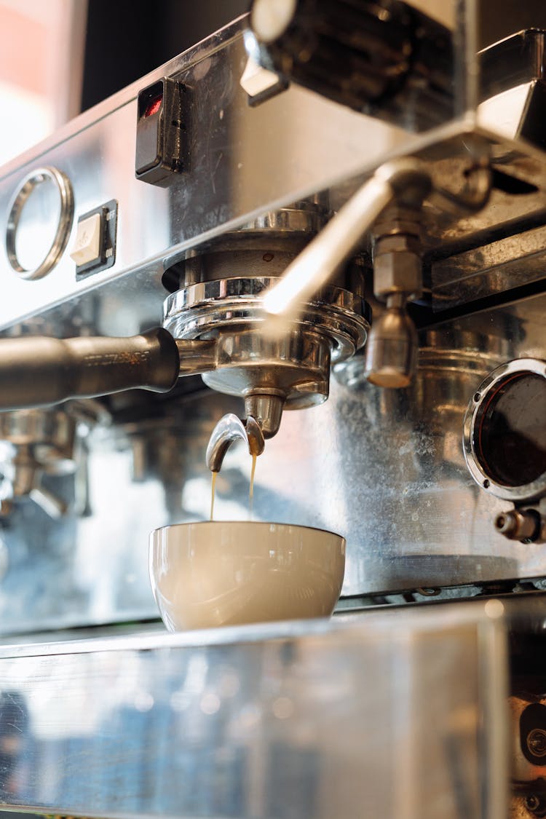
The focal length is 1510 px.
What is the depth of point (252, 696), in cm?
56.1
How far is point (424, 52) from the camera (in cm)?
58.1
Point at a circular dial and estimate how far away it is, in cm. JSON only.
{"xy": [39, 223], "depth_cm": 79.8}
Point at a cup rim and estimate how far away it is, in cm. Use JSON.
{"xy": [244, 523], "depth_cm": 68.0}
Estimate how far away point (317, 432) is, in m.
0.84
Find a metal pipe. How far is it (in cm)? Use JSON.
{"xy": [343, 234], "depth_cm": 59.2}
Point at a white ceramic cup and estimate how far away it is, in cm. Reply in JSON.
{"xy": [243, 574], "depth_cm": 67.6}
